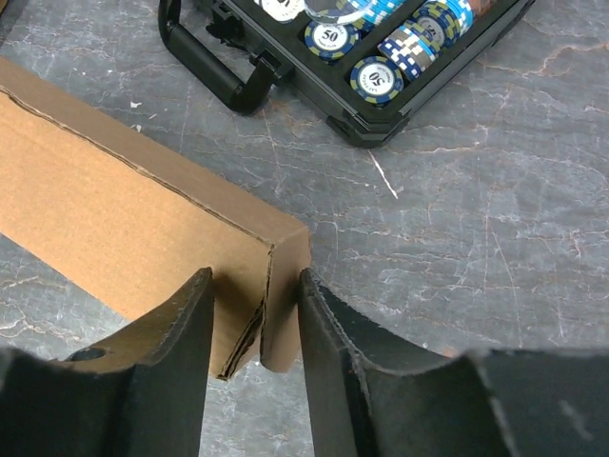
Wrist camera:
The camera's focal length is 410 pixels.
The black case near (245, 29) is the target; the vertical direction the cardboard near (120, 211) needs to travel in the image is up.
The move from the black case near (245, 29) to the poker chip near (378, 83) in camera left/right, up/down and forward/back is 10.3 centimetres to the right, 5.3 centimetres down and 2.3 centimetres back.
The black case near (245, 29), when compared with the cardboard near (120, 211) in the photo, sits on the right.
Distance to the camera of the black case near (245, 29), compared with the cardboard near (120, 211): farther.
